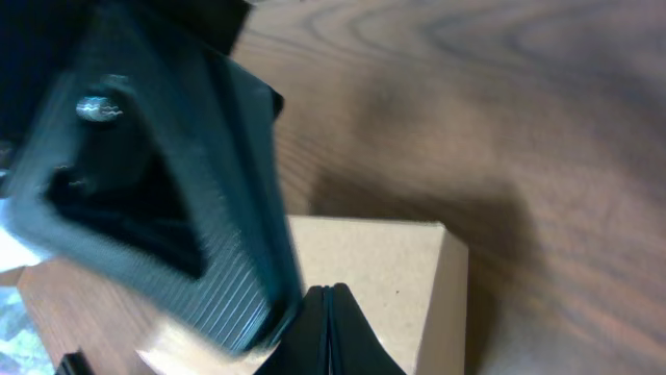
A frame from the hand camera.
Which is at less depth: point (634, 297) or point (368, 164)?
Point (634, 297).
Report the depth value at point (80, 78). Answer in cm.
~7.1 centimeters.
In this image, which is closer: point (162, 269) or point (309, 88)?
Point (162, 269).
